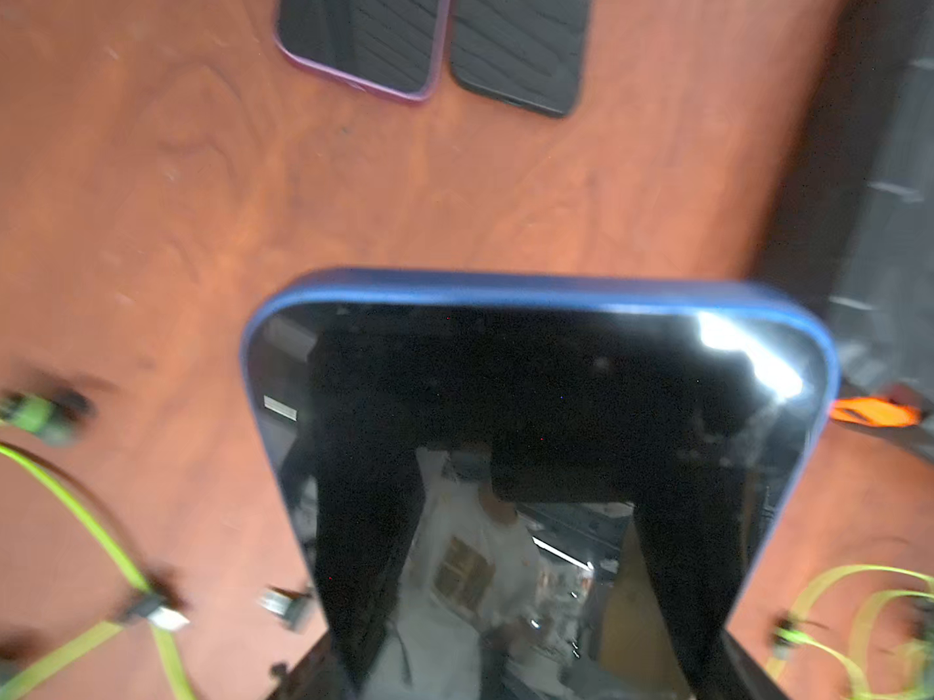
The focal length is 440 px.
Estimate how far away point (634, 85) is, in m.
0.26
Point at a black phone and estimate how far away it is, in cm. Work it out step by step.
Pixel: (519, 20)
Edges: (452, 37), (584, 48)
Apparent span = √((584 − 452)² + (48 − 37)²) = 132 px
Real span ≈ 7.2 cm
Depth = focal length × real span / apparent span = 440 × 7.2 / 132 = 24.0 cm
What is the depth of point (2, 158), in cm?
17.9
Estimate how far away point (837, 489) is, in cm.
32.8
